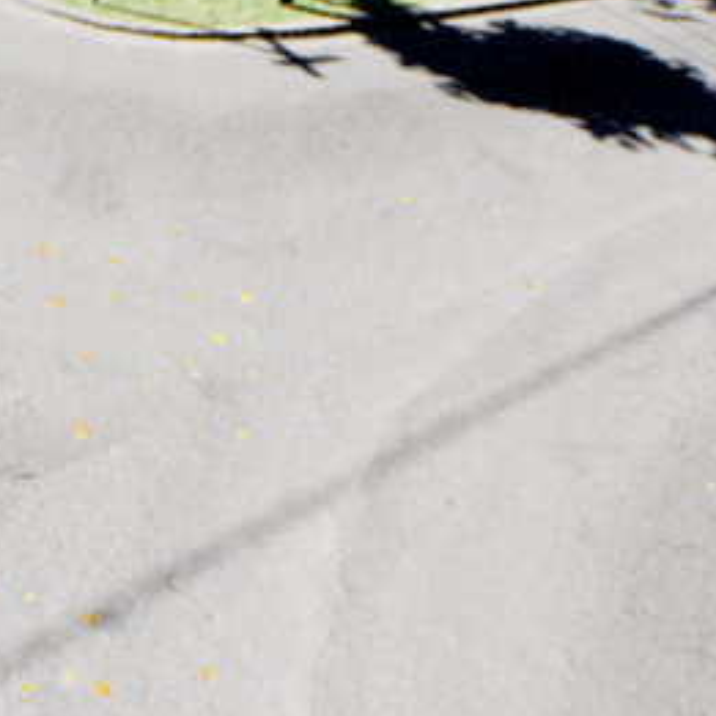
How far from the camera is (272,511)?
5.47m

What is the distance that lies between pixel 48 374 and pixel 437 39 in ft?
26.8

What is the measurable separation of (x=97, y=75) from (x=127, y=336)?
3820 millimetres

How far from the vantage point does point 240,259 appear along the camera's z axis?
23.5 ft

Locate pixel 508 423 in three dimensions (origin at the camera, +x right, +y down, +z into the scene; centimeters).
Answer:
(103, 47, 677)

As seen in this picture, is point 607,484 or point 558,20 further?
point 558,20

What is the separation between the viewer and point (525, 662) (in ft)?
17.5

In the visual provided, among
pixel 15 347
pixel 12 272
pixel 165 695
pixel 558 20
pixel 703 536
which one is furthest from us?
pixel 558 20

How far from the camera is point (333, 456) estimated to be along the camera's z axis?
5.96 metres

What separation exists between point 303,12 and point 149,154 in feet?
13.8

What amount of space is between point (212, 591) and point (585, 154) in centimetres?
744

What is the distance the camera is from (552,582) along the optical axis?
583 cm

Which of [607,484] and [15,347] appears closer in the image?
[15,347]

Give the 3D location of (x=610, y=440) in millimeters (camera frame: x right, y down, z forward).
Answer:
(1785, 600, 7007)

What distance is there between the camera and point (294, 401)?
620cm

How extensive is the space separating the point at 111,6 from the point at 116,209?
381cm

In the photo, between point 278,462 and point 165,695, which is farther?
point 278,462

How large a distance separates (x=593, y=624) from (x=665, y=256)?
4.73 m

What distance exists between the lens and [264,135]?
342 inches

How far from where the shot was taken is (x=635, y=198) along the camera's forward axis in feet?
33.0

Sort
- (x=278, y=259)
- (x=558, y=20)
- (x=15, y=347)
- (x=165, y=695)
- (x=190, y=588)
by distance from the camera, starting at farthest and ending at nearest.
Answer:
(x=558, y=20) > (x=278, y=259) > (x=15, y=347) > (x=190, y=588) > (x=165, y=695)

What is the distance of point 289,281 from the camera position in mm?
7153

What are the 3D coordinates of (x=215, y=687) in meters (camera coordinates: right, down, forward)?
(-0.77, 1.71, 4.55)
